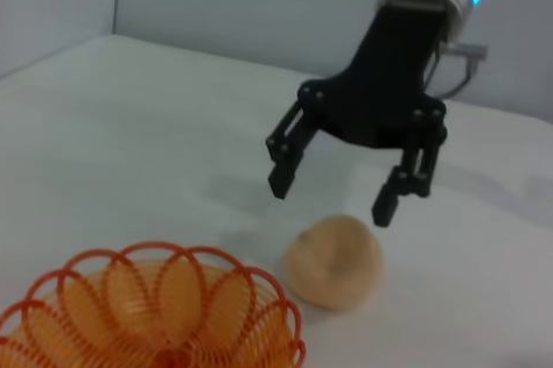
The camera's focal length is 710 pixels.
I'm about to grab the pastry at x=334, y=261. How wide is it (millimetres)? The real width of the pastry at x=334, y=261 is roughly 62mm.
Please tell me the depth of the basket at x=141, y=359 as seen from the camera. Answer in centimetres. Looking through the camera, the basket at x=141, y=359 is about 38.3cm away.
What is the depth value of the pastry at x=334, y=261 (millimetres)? The range from the camera to the pastry at x=334, y=261 is 448mm.
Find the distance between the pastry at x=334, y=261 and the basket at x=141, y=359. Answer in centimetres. Measured in 3D, the distance from the pastry at x=334, y=261 to the basket at x=141, y=359 is 14.2cm.
